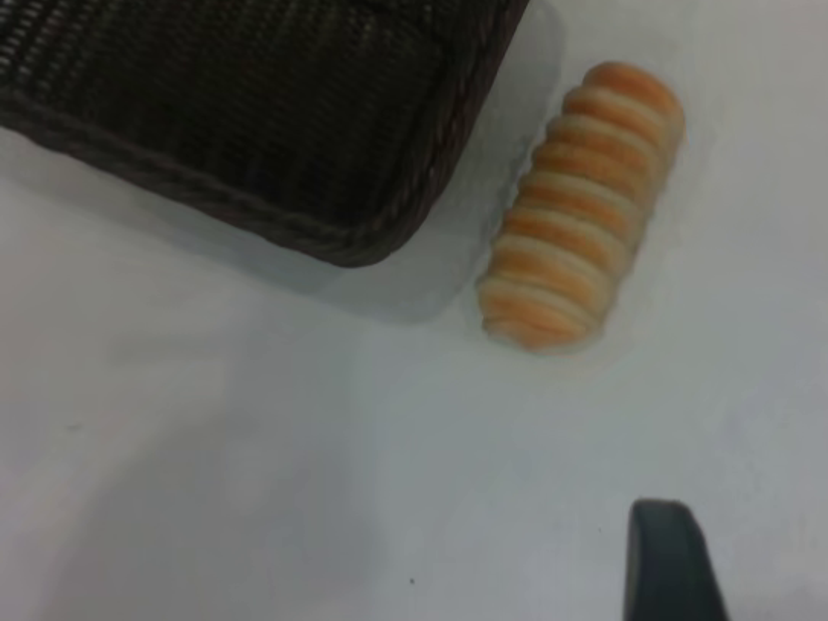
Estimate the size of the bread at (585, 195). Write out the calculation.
True span ≈ 14.4 cm
Edge pixels: (523, 346), (638, 68)
Apparent span = √((638 − 523)² + (346 − 68)²) = 301 px
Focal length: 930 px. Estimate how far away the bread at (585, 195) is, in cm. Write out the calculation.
Distance from the camera = focal length × true span / apparent span = 930 × 14.4 / 301 = 44.5 cm
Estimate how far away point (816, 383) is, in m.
0.43
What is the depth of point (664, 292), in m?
0.45
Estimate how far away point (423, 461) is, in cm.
44.4
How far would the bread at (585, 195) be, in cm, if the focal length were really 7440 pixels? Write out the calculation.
Distance from the camera = focal length × true span / apparent span = 7440 × 14.4 / 301 = 355.9 cm
